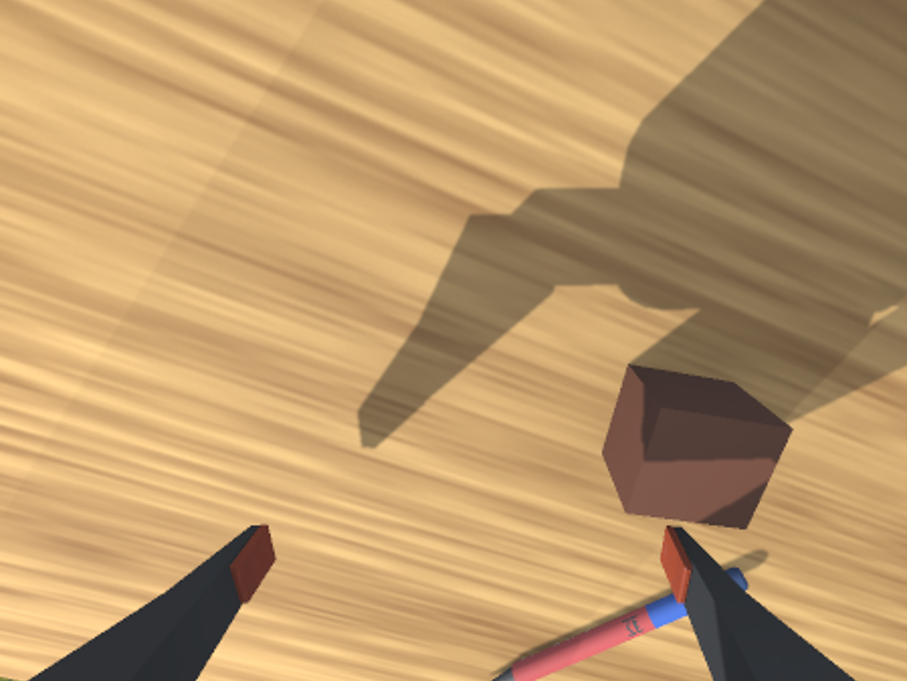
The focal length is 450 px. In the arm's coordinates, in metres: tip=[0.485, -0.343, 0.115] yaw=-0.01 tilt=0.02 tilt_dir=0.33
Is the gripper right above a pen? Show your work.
Pen: at (596, 639)
Going straight down, the gripper lands at: (473, 490)
Gap right in the picture ~ 0.041 m
Gap up in the picture ~ -0.057 m
Picture right, in the arm's axes = (cos(yaw), sin(yaw)) = (cos(-0.01), sin(-0.01)) = (1.000, -0.010)
Picture up, in the arm's axes = (-sin(yaw), cos(yaw)) = (0.010, 1.000)
Move = gap right * picture right + gap up * picture up = 0.041 * (1.000, -0.010) + (-0.057) * (0.010, 1.000) = (0.040, -0.057) m
New position = tip + move = (0.485, -0.343) + (0.040, -0.057) = (0.525, -0.400) m
Distance to move = sqrt(0.040**2 + (-0.057)**2) = 0.070 m
Lined up (within 0.02 m)? 0.070 >= 0.02, so no
